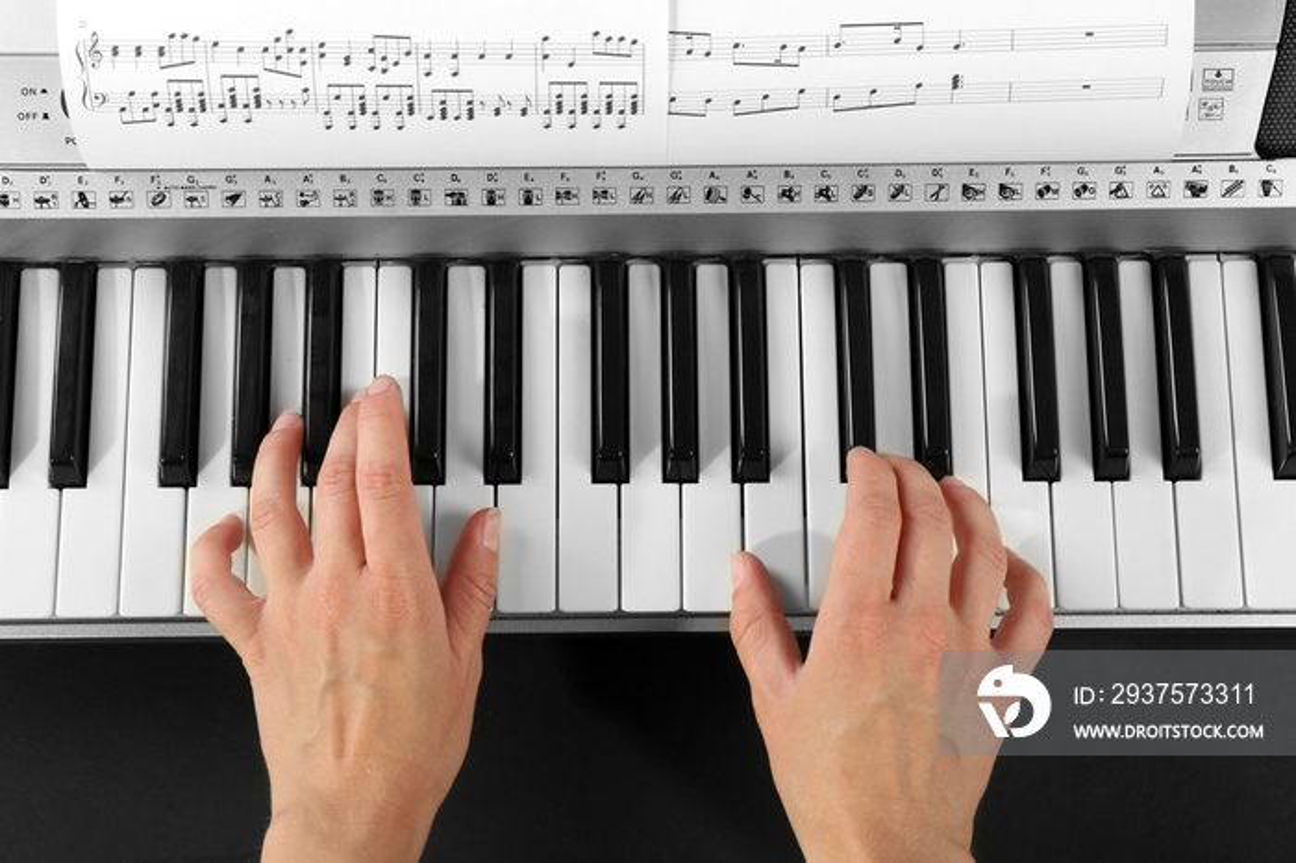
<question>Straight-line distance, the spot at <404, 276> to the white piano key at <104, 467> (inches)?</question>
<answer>5.3</answer>
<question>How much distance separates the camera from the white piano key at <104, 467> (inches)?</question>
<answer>21.4</answer>
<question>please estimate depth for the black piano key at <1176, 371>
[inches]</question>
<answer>21.5</answer>
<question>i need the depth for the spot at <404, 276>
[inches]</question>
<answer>21.8</answer>
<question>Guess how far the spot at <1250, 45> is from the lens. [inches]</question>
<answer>20.7</answer>
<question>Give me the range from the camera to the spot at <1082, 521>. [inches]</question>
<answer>21.4</answer>
